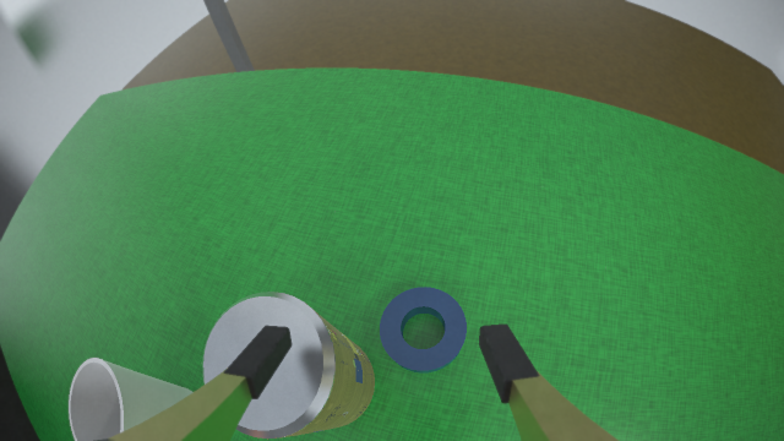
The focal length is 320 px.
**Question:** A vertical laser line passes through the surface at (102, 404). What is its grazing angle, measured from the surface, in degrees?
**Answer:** about 2°

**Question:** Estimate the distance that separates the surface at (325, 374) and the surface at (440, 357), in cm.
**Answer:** about 11 cm

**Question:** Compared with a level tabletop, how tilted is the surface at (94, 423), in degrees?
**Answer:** about 88°

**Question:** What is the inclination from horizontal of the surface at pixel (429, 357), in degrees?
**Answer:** about 0°

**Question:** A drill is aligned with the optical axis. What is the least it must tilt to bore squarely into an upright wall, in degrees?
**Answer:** about 57°

